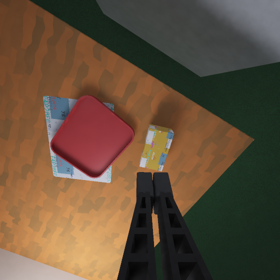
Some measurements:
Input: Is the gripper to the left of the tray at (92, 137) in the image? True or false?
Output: False.
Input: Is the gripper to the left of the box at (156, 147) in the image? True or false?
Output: True.
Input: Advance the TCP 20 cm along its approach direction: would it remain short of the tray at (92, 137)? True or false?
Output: True.
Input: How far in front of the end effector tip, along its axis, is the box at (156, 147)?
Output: 23.9 cm ahead.
